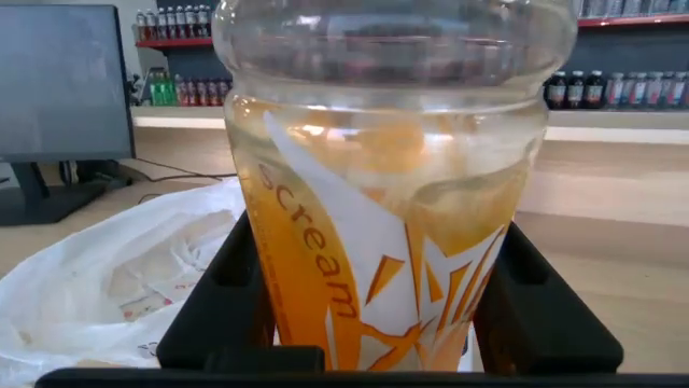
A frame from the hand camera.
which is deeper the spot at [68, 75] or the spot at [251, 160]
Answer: spot at [68, 75]
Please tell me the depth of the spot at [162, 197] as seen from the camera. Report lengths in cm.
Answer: 50
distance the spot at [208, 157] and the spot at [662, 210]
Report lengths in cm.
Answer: 85
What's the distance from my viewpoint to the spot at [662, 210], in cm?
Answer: 55
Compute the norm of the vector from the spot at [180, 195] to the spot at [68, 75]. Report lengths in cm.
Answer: 37
